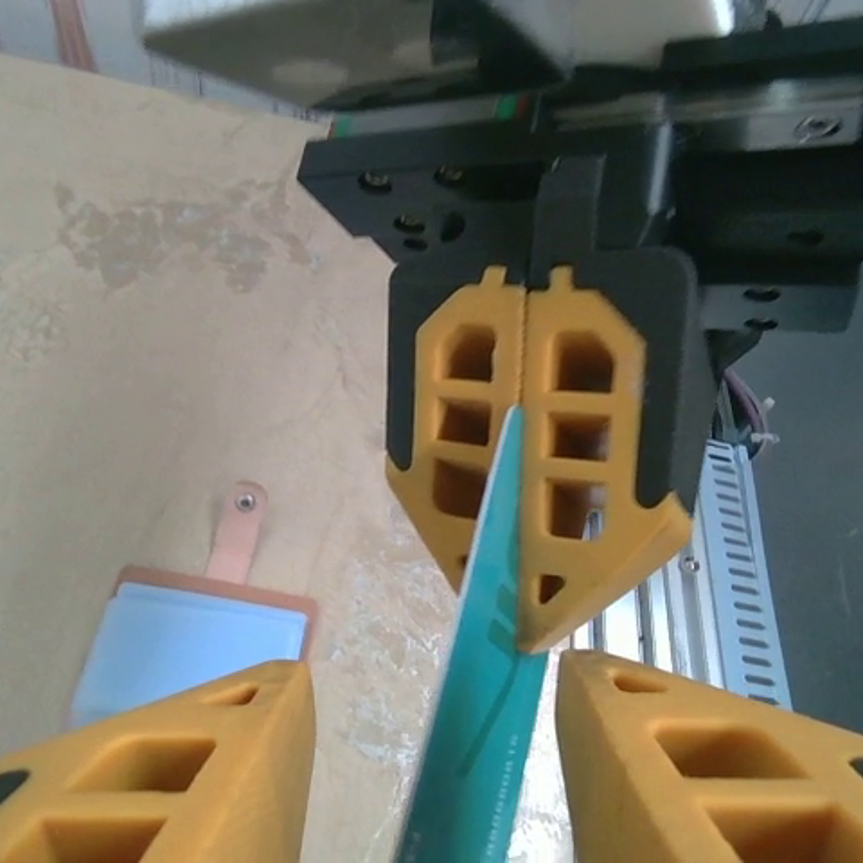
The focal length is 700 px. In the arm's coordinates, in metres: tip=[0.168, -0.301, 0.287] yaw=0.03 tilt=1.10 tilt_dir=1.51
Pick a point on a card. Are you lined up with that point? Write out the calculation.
Card: pixel (484, 720)
Going straight down, the gripper lands at: (421, 694)
Gap right in the picture ~ 0.013 m
Gap up in the picture ~ 0.001 m
Picture right, in the arm's axes = (cos(yaw), sin(yaw)) = (cos(0.03), sin(0.03)) = (1.000, 0.030)
Picture up, in the arm's axes = (-sin(yaw), cos(yaw)) = (-0.030, 1.000)
Move = gap right * picture right + gap up * picture up = 0.013 * (1.000, 0.030) + 0.001 * (-0.030, 1.000) = (0.013, 0.001) m
New position = tip + move = (0.168, -0.301) + (0.013, 0.001) = (0.181, -0.300) m
Length of the move = sqrt(0.013**2 + 0.001**2) = 0.013 m
Lined up (within 0.02 m)? 0.013 < 0.02, so yes
